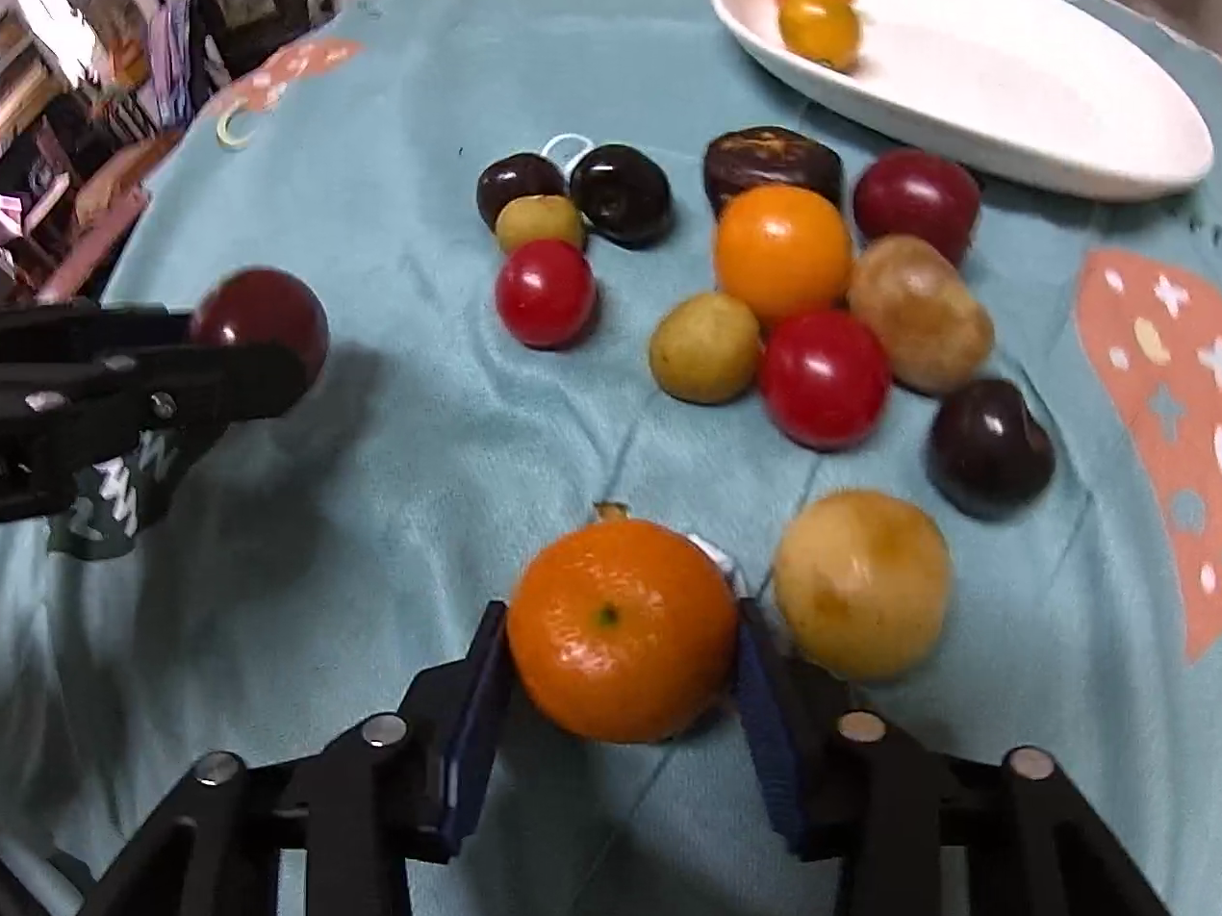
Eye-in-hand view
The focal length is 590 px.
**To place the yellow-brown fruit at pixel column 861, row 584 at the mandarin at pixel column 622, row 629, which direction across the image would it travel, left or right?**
left

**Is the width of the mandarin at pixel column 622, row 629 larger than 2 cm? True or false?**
true

